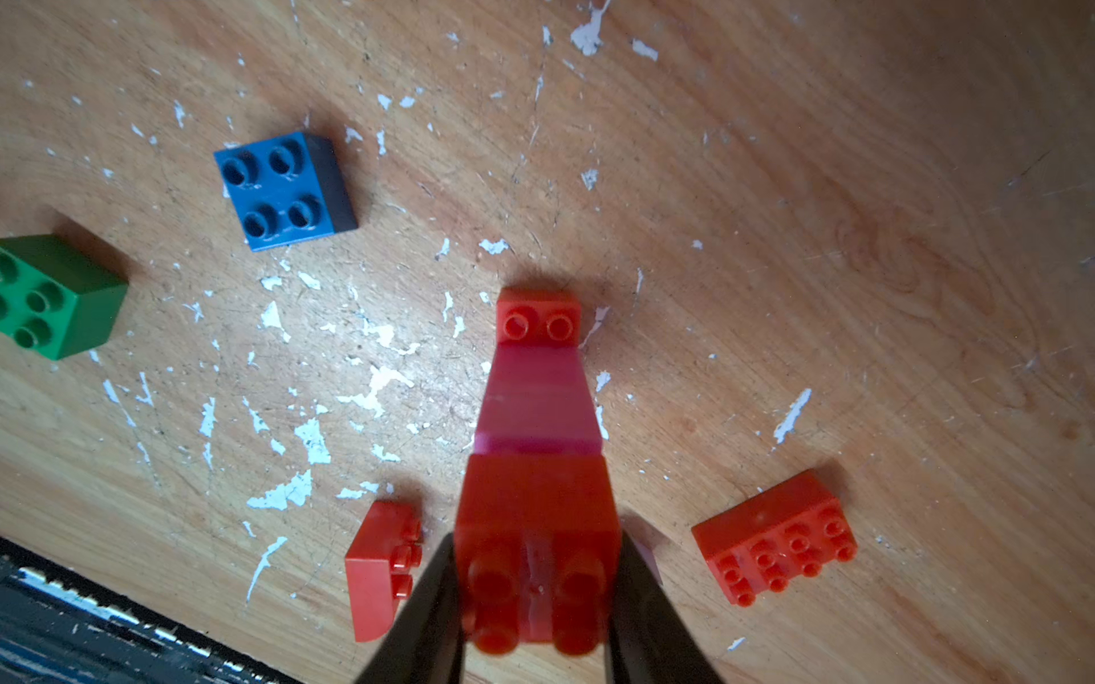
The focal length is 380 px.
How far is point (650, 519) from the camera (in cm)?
19.6
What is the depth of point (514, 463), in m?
0.083
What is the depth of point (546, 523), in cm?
6.9
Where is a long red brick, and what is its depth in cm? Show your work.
Position in the image: (776, 536)
Endpoints: (712, 573), (842, 508)
Span in pixels = √((842 − 712)² + (573 − 508)²) = 145 px
Physical span ≈ 6.3 cm
Distance from the camera = focal length × physical span ÷ span in pixels = 380 × 6.3 ÷ 145 = 16.5 cm
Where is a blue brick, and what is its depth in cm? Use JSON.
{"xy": [284, 190], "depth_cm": 13.1}
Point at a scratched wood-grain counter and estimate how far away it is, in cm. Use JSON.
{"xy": [830, 177], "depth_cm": 14.8}
